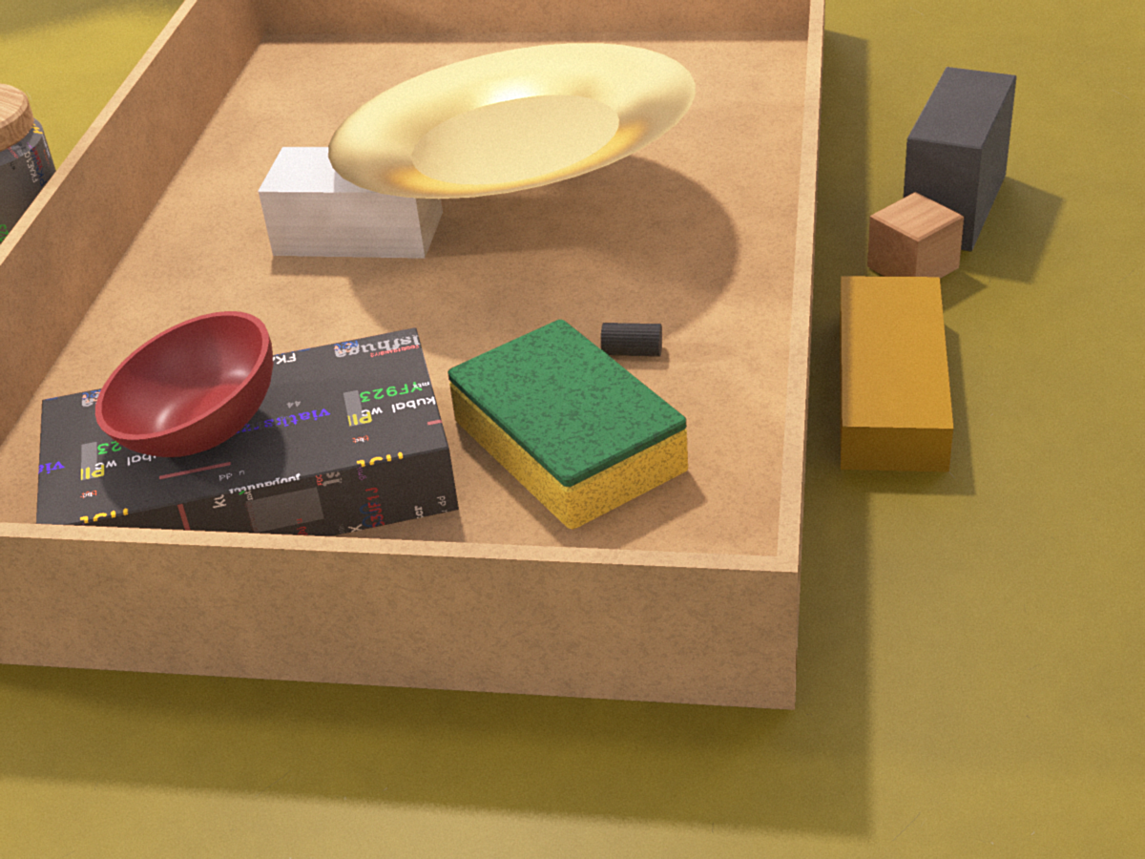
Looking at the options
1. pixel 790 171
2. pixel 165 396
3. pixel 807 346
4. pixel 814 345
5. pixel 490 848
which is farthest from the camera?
pixel 790 171

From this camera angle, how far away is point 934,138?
831mm

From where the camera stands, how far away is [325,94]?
3.458ft

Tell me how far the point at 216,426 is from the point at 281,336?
0.566 ft

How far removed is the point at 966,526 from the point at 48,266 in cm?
48.0

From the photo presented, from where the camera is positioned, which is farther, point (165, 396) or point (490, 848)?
point (165, 396)

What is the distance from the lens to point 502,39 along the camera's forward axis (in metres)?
1.099

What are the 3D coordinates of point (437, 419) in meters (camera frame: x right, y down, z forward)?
(-0.061, -0.004, 0.717)

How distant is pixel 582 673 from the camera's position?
0.628 meters

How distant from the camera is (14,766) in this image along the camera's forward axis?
2.071 ft

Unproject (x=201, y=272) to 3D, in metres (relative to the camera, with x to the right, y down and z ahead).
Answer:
(-0.208, -0.088, 0.897)

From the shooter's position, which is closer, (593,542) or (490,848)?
(490,848)

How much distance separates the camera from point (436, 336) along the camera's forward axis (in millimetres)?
832

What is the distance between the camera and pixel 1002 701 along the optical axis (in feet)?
2.033

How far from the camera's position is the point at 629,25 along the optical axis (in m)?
1.091

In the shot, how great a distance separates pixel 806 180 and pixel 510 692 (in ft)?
0.999

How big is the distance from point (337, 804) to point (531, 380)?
22.7 centimetres
